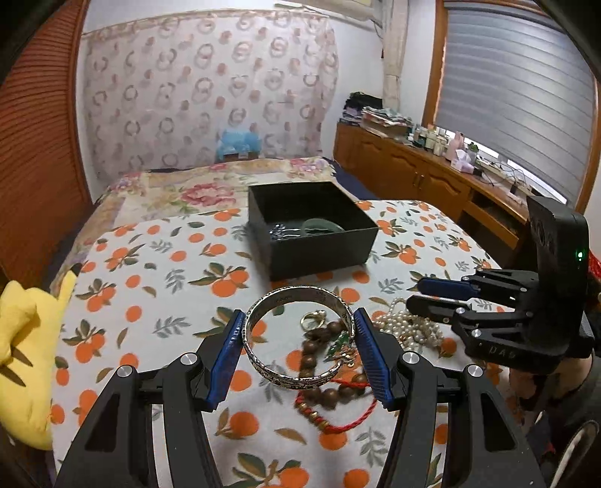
the spot at pixel [216, 113] observed depth:
1.62 m
closest to lens, the spot at pixel [271, 90] or the spot at pixel [138, 320]:
The spot at pixel [138, 320]
the spot at pixel [229, 286] z distance from camera:
0.24 m
